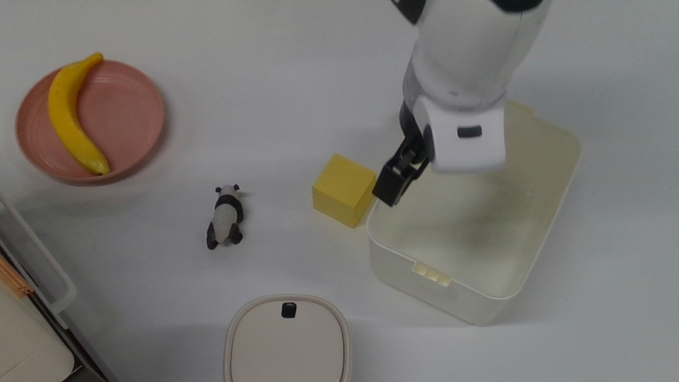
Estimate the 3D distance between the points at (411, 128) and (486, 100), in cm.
10.0
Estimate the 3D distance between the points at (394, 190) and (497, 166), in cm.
13.4
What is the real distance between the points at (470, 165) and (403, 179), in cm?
10.5
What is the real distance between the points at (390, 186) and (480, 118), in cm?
14.0
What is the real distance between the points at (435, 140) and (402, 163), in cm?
10.2
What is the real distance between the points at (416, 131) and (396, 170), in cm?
4.7
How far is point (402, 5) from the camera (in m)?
0.561
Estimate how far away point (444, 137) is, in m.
0.592
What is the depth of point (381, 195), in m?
0.731
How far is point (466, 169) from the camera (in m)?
0.599
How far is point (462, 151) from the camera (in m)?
0.594
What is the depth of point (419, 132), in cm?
65.7
